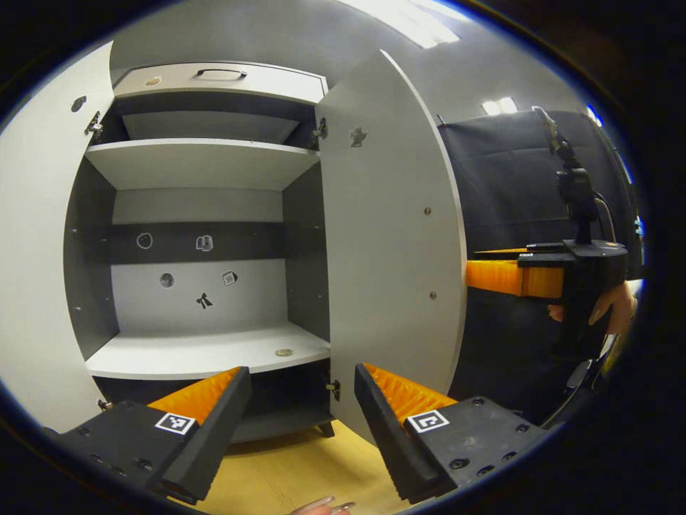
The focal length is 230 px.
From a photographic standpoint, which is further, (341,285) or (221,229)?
(221,229)

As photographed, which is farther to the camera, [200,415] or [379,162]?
[379,162]

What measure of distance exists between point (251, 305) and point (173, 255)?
10.56 inches

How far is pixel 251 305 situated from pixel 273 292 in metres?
0.079

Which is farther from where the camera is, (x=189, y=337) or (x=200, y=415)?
(x=189, y=337)

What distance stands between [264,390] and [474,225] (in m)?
0.971

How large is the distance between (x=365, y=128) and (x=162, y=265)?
0.574m

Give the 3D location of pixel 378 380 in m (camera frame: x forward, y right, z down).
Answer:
(0.119, 0.025, 0.083)

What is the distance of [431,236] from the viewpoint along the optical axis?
9.58 inches

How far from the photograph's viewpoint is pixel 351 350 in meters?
0.362

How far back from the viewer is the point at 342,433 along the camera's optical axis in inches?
17.78

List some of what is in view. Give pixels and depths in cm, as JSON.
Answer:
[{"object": "cabinet", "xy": [201, 350], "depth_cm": 36.3}]

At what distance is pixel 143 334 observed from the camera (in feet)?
1.249

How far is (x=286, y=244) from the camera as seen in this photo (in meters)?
0.633

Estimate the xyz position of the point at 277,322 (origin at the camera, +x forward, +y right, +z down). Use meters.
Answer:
(0.615, -0.184, 0.213)

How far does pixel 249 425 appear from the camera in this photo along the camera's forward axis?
347mm

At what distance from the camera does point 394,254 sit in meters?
0.289

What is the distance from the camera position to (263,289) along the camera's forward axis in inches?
24.02
